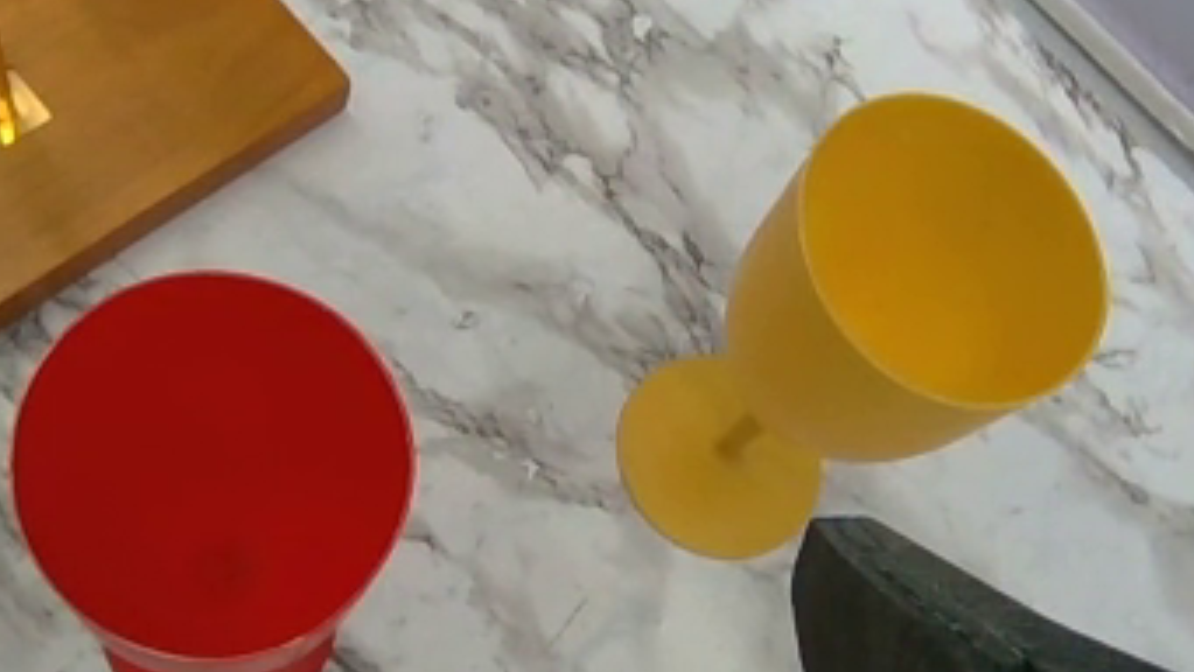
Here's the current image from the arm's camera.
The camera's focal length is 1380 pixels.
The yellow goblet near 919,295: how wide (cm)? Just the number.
7.3

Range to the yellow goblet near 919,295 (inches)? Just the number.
15.2

